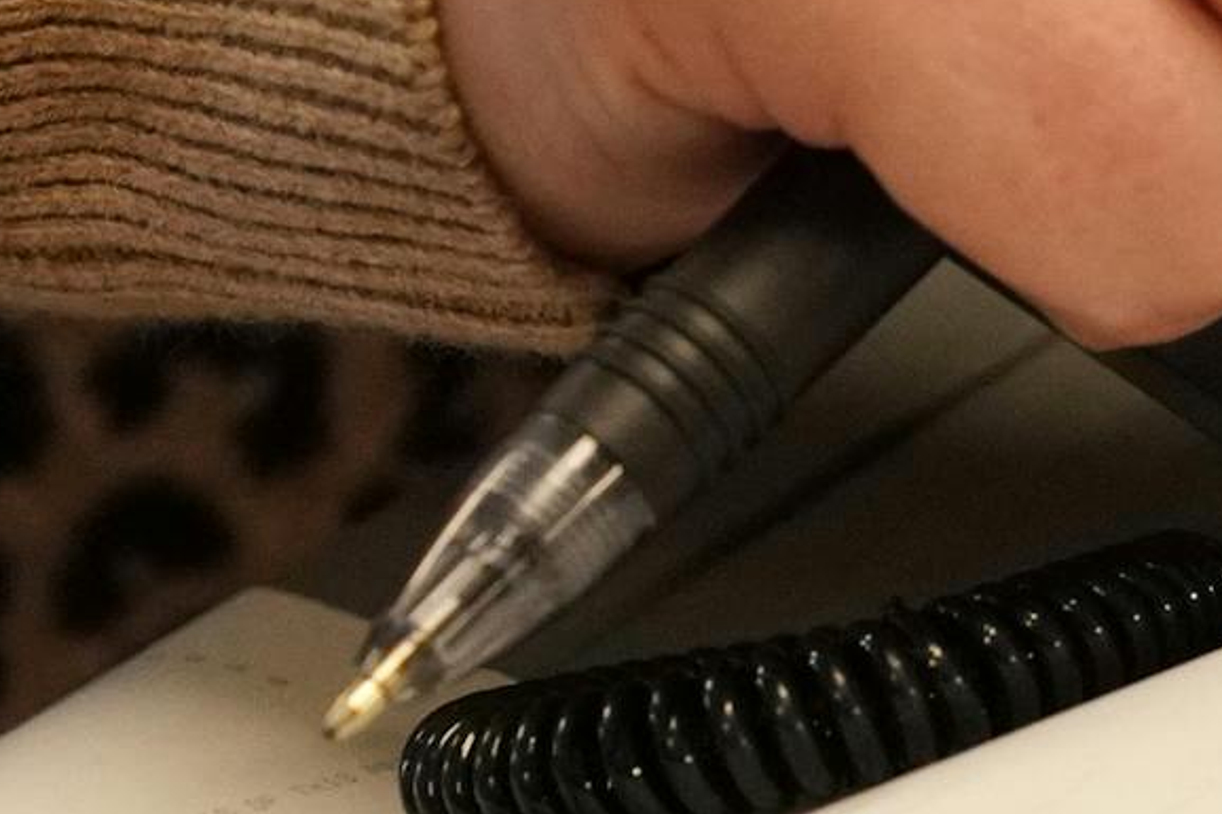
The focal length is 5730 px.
Q: Tell me how far it is between the pen grip near 743,322 and the point at 358,774. I need it in cm. Roughly is fine. Just the number.
A: 4
Q: How far is the pen grip from me, looking through this camera? I need it in cm. Roughly is fine. Just the number.
A: 31
Q: Is the black ballpoint pen near 785,282 less than 40 centimetres out from the lens? Yes or no?
A: yes
Q: What is the true 3D distance from the black ballpoint pen near 785,282 to the point at 1066,808? I need it in cm. Roughly is fine. Just the number.
A: 5
